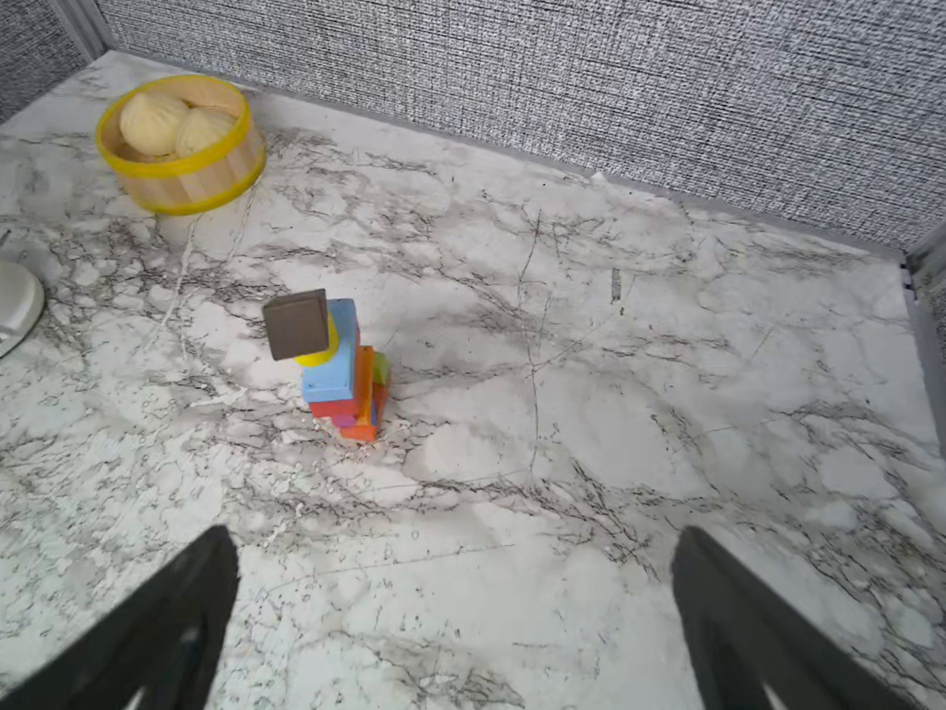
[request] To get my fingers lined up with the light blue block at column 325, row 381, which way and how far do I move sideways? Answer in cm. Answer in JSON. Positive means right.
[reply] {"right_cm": -7.5}
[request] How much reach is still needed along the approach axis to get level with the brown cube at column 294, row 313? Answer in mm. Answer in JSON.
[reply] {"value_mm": 146}
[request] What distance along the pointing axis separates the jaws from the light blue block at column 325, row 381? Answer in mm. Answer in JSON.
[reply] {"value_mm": 155}
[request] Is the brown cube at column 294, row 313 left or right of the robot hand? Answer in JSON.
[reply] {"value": "left"}
